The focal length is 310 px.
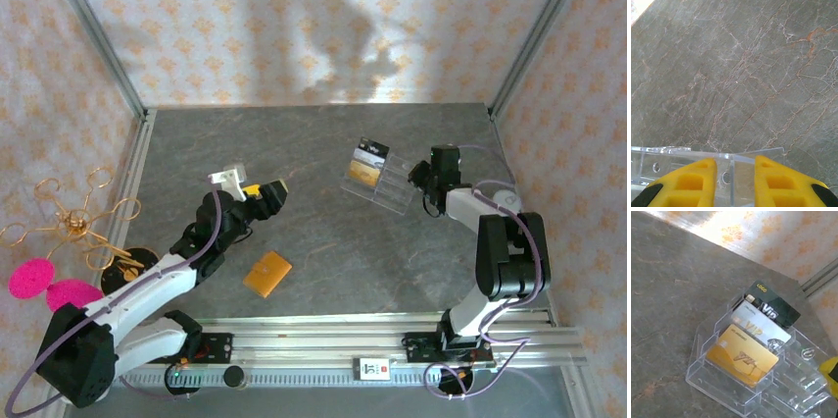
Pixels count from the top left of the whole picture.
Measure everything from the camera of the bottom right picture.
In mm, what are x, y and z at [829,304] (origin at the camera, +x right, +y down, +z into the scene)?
(261, -29, 886)

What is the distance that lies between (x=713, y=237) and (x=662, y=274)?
224mm

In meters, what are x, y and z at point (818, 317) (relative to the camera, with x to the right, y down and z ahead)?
(0.217, 0.008, 0.842)

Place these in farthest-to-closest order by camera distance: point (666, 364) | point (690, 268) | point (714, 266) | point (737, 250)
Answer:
1. point (737, 250)
2. point (714, 266)
3. point (690, 268)
4. point (666, 364)

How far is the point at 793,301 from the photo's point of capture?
790 mm

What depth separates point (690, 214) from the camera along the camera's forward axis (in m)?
0.596

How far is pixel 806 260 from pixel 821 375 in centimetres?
44.2

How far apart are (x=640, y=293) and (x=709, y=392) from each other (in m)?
0.164

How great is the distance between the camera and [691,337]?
439 millimetres

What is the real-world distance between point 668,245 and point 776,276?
351 mm

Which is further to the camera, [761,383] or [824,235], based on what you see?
[824,235]

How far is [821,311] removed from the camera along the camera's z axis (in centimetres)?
89.9

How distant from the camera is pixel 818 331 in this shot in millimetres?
783

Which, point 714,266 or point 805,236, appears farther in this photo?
point 805,236

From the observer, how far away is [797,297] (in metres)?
0.827

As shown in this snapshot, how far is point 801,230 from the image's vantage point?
0.739 meters

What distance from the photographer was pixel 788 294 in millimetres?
794

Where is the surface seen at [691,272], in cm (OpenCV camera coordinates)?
(-7.7, -7.3, 53.9)

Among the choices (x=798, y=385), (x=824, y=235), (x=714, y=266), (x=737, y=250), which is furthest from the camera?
(x=824, y=235)

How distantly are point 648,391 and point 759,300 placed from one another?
0.174 meters

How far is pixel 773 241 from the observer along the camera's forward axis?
739mm

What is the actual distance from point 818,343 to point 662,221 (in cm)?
44.4

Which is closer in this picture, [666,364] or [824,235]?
[666,364]
